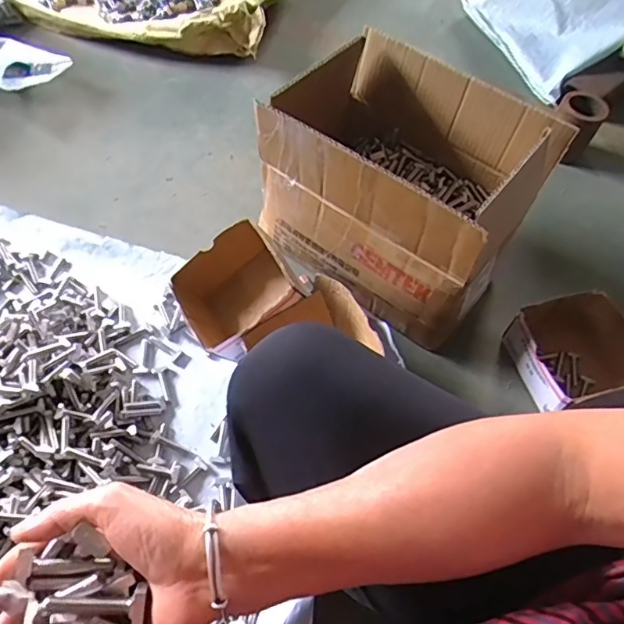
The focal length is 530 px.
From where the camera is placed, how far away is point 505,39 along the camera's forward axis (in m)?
1.11

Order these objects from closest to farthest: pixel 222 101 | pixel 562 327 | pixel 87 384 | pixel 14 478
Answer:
pixel 14 478
pixel 87 384
pixel 562 327
pixel 222 101

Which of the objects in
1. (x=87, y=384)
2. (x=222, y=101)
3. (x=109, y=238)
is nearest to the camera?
(x=87, y=384)

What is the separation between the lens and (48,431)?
2.126 ft

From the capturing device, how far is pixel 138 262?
825 millimetres

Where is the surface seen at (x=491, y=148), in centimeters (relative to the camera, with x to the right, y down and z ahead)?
(25.0, -22.7, 73.4)

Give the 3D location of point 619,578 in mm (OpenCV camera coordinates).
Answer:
(192, 166, 328)

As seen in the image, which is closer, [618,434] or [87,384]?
[618,434]

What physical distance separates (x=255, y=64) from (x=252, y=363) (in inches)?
35.45

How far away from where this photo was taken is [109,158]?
0.95m

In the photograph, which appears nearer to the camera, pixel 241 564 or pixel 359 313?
pixel 241 564

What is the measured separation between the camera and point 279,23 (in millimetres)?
1127

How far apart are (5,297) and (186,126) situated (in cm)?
46.0

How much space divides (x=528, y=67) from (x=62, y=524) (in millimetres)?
1150

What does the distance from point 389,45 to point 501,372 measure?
49.4cm

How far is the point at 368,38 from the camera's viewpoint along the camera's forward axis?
2.421 ft

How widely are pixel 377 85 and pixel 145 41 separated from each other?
0.58 m

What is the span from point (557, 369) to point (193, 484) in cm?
54.0

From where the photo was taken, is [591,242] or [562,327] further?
[591,242]

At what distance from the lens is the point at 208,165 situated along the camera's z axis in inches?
37.48

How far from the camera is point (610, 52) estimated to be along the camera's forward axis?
1.06 metres

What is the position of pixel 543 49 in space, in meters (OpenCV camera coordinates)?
(0.473, -0.535, 1.072)

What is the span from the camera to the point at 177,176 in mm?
943
